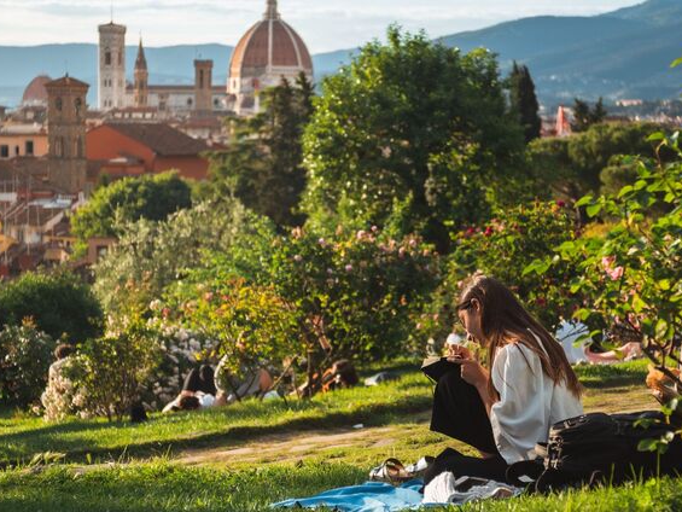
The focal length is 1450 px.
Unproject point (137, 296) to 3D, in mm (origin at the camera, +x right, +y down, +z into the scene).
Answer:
(-2904, 576, 20688)

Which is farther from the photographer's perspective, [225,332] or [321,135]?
[321,135]

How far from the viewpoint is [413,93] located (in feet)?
80.1

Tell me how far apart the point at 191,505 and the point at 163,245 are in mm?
24052

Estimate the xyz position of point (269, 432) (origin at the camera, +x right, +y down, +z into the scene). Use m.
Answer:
(-0.47, 1.16, 9.53)

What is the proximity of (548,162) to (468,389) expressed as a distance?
70.7 ft

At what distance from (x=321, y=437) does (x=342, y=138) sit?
1541 centimetres

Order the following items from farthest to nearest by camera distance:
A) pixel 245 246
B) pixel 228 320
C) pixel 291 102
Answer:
pixel 291 102 > pixel 245 246 > pixel 228 320

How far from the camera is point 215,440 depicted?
30.7 feet

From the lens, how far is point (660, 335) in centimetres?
407

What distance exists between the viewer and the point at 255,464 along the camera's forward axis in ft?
26.0

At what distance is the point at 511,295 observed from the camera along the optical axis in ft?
18.8

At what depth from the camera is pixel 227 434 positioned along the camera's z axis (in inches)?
371

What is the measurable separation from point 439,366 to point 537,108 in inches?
1714

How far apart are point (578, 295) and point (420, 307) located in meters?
2.40

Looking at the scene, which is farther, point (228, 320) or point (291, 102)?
point (291, 102)

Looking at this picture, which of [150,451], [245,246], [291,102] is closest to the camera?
[150,451]

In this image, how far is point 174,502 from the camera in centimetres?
576

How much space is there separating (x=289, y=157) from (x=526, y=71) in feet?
32.3

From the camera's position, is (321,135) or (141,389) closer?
(141,389)

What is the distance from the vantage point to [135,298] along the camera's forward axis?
66.5 feet

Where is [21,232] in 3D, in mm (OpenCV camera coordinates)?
(-16769, -1234, 76217)

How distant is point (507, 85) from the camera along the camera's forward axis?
26.2m
